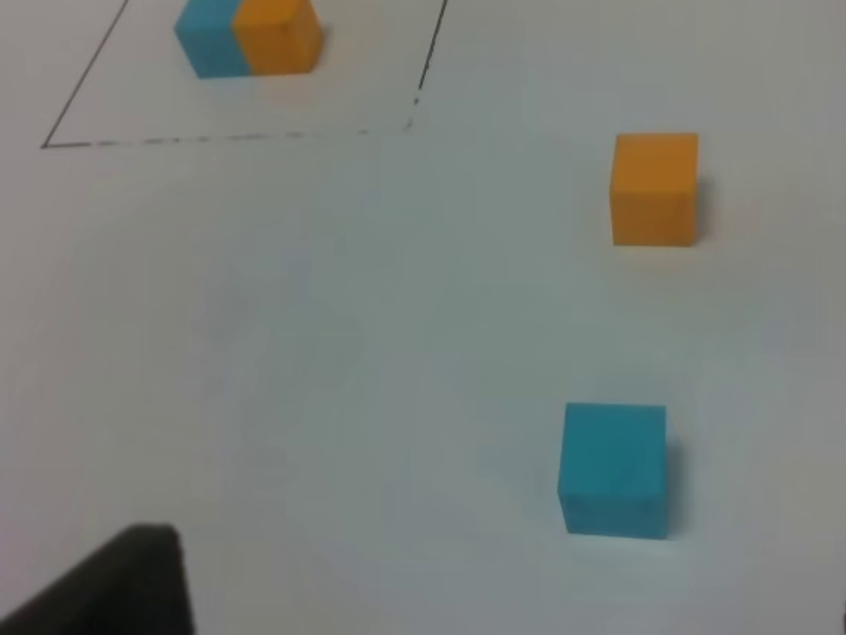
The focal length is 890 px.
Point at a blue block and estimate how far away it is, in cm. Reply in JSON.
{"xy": [614, 470], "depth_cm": 35.3}
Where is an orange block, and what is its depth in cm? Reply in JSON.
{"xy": [654, 191], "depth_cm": 43.3}
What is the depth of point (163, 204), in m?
0.561
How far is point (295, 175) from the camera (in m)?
0.555
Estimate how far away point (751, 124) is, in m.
0.507
